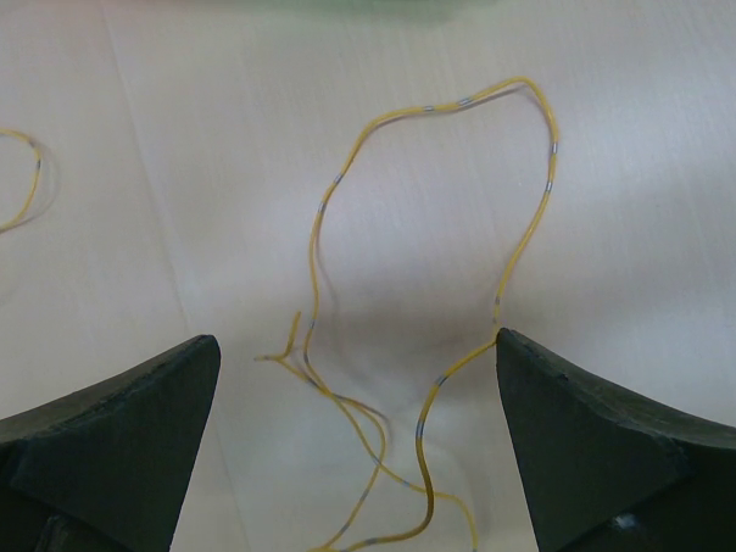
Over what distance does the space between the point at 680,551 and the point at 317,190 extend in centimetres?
16.2

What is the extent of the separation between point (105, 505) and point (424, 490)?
0.14 meters

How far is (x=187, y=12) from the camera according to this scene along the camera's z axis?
0.664ft

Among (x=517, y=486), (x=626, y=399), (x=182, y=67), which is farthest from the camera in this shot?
(x=182, y=67)

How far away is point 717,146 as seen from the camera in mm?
158

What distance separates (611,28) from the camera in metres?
0.16

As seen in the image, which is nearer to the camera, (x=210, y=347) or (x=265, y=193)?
(x=210, y=347)

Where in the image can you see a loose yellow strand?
[431, 294]

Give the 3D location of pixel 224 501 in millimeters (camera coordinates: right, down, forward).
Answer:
(-65, 102, 216)

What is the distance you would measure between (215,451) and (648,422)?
0.613 ft

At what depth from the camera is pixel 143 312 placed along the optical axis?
0.22 metres

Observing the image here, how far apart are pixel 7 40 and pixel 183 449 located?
0.22 m

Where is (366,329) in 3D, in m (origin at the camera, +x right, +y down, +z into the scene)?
(-0.001, 0.021, 0.193)

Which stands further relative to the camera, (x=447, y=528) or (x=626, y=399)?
(x=447, y=528)

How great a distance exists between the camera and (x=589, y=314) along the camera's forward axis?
6.78 inches

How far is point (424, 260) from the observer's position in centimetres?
18.5

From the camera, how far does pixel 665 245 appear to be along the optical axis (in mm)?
164

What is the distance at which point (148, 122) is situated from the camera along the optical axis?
0.693 ft
